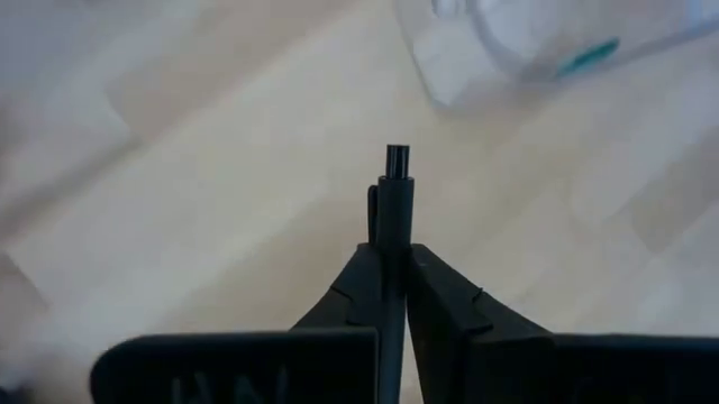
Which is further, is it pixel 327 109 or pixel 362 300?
pixel 327 109

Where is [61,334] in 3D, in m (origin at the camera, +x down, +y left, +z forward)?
(0.081, 0.189, 0.226)

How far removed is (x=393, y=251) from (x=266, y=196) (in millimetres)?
163

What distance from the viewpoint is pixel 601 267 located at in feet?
0.89

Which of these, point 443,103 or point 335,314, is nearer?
point 335,314

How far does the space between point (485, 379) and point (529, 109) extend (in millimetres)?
255

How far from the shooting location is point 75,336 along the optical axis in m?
0.23

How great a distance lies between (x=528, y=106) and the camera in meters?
0.27

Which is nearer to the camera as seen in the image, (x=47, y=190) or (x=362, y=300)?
(x=362, y=300)

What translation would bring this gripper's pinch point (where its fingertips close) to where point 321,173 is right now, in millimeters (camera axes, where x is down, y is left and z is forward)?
(-42, 38, 139)

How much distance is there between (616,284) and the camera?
271 mm

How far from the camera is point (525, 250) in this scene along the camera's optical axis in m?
0.26

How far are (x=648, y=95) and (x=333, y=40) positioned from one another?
24.5 centimetres

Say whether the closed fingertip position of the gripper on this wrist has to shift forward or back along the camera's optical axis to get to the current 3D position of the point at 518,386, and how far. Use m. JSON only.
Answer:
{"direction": "back", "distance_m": 0.064}

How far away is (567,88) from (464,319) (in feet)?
0.88

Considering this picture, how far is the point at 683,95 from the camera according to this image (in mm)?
282

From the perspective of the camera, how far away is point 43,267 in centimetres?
22.6

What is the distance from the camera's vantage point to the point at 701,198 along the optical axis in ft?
0.92

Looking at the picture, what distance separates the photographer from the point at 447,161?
0.850 ft

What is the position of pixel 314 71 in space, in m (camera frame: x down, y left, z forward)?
(-0.093, 0.034, 0.251)

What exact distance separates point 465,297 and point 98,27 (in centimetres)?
28.6

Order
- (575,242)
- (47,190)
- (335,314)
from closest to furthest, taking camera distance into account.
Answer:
(335,314)
(47,190)
(575,242)

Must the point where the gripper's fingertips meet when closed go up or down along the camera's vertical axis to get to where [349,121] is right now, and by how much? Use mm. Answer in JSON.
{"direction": "up", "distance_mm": 78}

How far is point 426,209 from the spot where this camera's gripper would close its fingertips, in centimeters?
15.2

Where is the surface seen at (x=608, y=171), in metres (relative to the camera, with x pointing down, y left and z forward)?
(-0.027, -0.186, 0.273)

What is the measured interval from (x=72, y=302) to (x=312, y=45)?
0.751 ft

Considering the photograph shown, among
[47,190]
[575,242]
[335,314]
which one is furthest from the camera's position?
[575,242]
